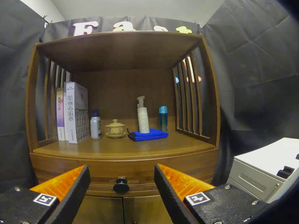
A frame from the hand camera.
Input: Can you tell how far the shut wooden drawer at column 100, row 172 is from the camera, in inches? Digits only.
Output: 11.5
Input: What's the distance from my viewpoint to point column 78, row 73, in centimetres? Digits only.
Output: 62.0
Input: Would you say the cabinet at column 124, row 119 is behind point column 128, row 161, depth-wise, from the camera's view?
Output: yes
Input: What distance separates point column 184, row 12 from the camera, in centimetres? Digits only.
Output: 166.9
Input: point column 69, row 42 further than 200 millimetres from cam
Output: yes
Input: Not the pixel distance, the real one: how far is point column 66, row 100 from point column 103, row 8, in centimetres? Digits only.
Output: 225.4
